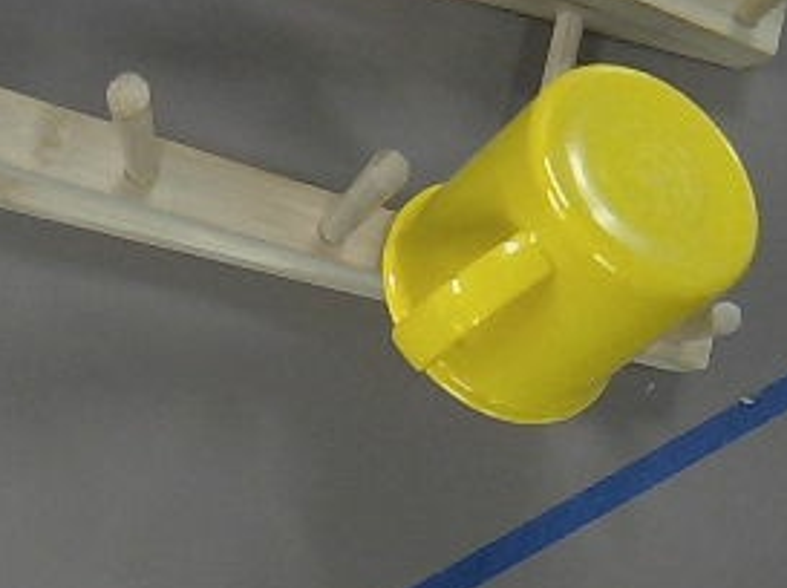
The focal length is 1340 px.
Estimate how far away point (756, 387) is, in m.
0.430
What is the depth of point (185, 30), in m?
0.423
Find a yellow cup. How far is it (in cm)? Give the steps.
Location: (601, 223)
Endpoints: (421, 371), (711, 125)
Span in pixels = sqrt((711 - 421)^2 + (371 - 125)^2) = 380 px
Physical span ≈ 9.5 cm
Distance = focal length * physical span / span in pixels = 1340 * 9.5 / 380 = 33.5 cm
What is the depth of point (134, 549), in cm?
41.9
